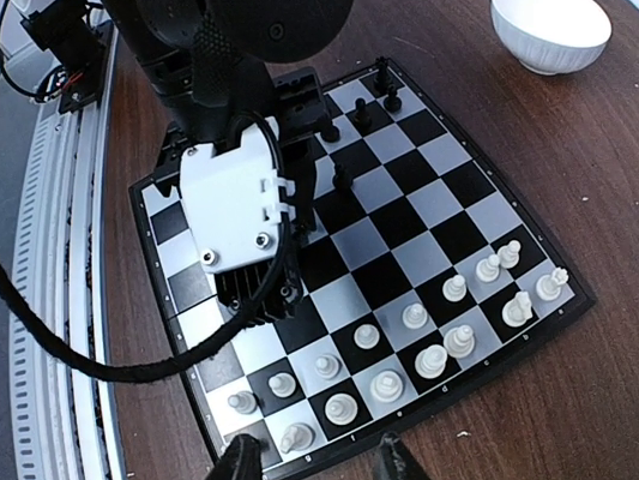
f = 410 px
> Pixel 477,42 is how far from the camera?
14.7 inches
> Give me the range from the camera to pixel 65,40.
16.4 inches
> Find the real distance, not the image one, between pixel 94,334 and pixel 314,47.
12.2 inches
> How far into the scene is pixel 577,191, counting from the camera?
11.3 inches
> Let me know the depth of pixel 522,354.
9.2 inches
